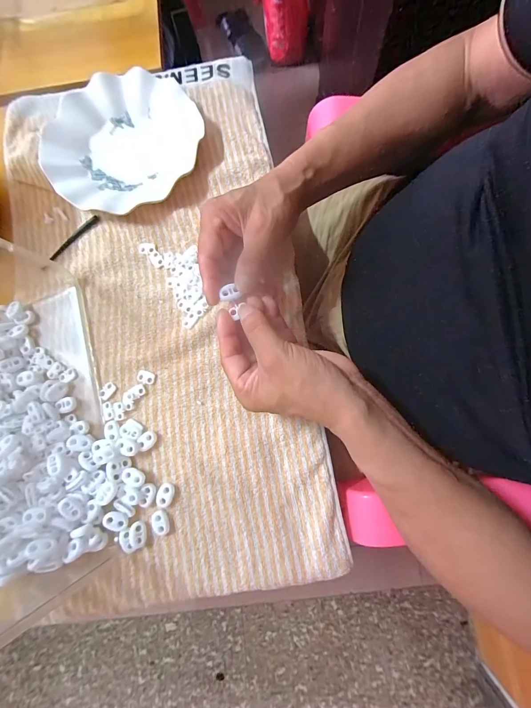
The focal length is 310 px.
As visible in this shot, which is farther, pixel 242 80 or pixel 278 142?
pixel 278 142

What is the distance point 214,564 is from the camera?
0.954 ft

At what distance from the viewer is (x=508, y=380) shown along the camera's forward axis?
307 mm

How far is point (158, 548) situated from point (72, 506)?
0.089 m

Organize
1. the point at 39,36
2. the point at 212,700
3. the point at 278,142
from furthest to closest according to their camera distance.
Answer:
the point at 278,142
the point at 212,700
the point at 39,36

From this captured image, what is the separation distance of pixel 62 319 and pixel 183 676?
89.5 centimetres

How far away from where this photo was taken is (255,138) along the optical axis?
0.361 m

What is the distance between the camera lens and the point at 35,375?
320 millimetres

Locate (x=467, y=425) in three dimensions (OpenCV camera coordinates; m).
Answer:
(0.202, 0.071, 0.307)

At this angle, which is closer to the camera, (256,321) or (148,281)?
(256,321)

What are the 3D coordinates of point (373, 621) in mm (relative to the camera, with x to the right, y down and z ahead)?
(250, 618, 710)

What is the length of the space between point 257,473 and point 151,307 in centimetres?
20.9

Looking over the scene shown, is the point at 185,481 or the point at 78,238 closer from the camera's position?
the point at 185,481

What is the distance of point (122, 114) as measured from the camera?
0.378m

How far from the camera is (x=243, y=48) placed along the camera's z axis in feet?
3.212

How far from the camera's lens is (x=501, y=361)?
30.9 centimetres

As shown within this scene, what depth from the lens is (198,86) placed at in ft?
1.270

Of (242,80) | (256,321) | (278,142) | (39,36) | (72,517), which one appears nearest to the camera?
(256,321)

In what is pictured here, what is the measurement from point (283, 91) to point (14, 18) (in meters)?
0.854

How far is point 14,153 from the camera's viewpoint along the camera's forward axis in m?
0.382

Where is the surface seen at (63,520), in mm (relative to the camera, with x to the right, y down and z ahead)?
(-183, 151, 278)

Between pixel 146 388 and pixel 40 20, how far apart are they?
54.3 cm

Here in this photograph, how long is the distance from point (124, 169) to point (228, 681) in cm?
104.2
